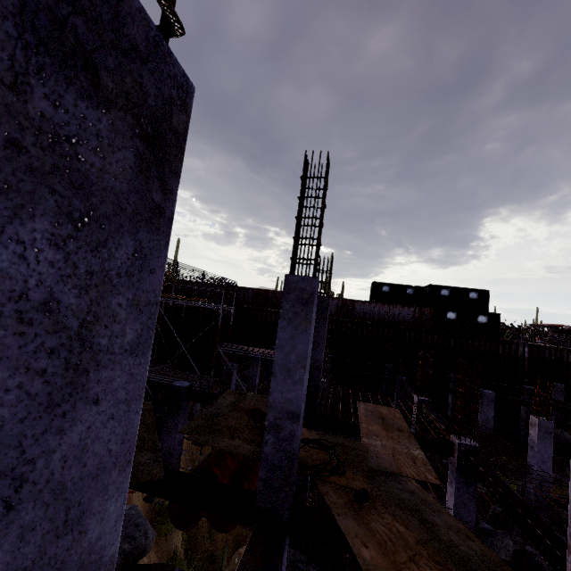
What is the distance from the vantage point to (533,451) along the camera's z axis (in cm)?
1274

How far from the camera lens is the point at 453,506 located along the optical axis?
8.65 metres

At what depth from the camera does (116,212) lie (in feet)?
2.22

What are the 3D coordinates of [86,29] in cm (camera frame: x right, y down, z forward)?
(-39, -50, 56)

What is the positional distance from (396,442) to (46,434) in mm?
9774

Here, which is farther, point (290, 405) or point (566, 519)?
point (566, 519)

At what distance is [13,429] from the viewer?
508 millimetres

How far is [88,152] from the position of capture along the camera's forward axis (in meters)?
0.59

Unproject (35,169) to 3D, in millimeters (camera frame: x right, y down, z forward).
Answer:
(-435, -203, 497)

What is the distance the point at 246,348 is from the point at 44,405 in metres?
14.2

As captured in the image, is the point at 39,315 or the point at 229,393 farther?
the point at 229,393

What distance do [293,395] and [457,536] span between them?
3.67 meters

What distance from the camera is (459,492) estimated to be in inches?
341

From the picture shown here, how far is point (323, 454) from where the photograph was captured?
7.04 metres

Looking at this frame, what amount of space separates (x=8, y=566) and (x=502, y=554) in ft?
44.1

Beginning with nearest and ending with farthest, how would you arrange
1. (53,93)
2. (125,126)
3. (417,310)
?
(53,93) → (125,126) → (417,310)

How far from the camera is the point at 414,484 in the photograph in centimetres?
636

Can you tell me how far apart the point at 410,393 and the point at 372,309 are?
15563mm

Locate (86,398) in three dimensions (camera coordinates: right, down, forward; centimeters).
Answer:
(-45, 26, 65)

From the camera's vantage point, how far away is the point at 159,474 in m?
5.54

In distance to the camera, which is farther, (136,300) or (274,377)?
(274,377)

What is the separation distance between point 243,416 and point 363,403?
18.5ft

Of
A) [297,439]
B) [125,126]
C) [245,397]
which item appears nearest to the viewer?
[125,126]
